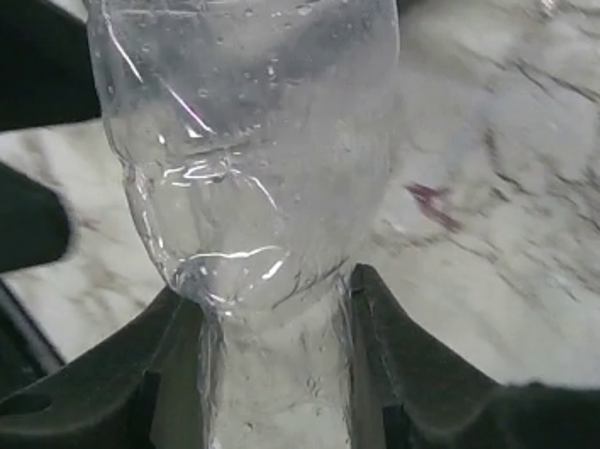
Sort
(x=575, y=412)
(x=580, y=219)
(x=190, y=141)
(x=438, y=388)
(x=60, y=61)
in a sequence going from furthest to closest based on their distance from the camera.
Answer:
1. (x=580, y=219)
2. (x=60, y=61)
3. (x=190, y=141)
4. (x=438, y=388)
5. (x=575, y=412)

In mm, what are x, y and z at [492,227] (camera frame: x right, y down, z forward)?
(74, 1, 255)

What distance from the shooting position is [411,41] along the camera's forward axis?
26.9 centimetres

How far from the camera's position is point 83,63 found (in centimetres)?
19.0

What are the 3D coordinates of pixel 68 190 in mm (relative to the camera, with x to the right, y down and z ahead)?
(-132, -20, 383)

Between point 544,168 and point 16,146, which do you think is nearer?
point 544,168

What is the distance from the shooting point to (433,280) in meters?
0.27

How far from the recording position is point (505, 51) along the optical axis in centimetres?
24.9

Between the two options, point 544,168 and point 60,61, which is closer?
point 60,61

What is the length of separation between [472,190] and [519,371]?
0.07 m

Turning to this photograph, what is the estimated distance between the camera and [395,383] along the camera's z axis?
82mm

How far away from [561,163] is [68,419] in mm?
213

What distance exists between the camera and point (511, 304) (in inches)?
9.97

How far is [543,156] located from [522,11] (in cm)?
5.6

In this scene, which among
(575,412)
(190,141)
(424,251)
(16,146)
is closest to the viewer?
(575,412)

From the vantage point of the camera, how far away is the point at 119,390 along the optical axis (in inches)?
3.20

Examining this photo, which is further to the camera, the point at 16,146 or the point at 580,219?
the point at 16,146

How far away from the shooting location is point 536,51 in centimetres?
24.3

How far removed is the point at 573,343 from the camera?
24.2 centimetres

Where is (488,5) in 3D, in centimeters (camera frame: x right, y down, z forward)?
(7.3, -8.5, 25.2)

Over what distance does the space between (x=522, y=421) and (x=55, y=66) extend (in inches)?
7.32

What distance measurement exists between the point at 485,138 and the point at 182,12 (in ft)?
0.52

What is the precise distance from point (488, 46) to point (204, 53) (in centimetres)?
15.6
